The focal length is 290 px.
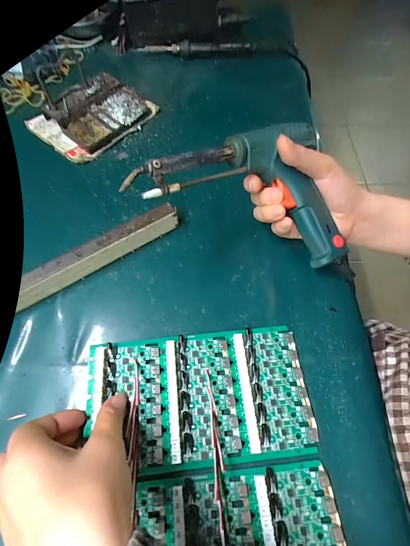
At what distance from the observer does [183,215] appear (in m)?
0.35

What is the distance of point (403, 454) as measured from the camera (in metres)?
0.25

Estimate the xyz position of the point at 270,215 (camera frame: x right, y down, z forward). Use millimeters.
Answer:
(62, -55, 280)

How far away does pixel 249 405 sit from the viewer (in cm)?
25.0

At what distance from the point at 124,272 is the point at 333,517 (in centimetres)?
27.4

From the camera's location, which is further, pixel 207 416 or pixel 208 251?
pixel 208 251

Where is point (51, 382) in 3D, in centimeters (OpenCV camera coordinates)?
(-13.8, 9.9, 26.5)

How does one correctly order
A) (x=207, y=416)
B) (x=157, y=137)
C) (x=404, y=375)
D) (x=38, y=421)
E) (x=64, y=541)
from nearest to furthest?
1. (x=64, y=541)
2. (x=38, y=421)
3. (x=207, y=416)
4. (x=404, y=375)
5. (x=157, y=137)

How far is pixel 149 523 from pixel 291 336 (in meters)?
0.19

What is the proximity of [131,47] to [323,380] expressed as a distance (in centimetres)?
57.0

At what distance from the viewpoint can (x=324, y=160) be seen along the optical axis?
0.886 ft

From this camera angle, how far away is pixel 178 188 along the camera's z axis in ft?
0.77

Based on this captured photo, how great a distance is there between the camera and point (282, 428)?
24.5 cm

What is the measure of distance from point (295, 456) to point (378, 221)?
0.757 ft

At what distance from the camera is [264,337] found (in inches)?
11.02

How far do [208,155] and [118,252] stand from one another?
139mm

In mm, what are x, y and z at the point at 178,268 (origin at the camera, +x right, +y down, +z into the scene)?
(-29, -5, 317)

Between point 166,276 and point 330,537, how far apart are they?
249 mm

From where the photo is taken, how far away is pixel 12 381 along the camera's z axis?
26.4cm

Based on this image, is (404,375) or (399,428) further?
(404,375)

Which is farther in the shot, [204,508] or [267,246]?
[267,246]

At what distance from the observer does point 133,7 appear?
0.45m

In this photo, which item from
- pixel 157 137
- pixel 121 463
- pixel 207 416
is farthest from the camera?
pixel 157 137
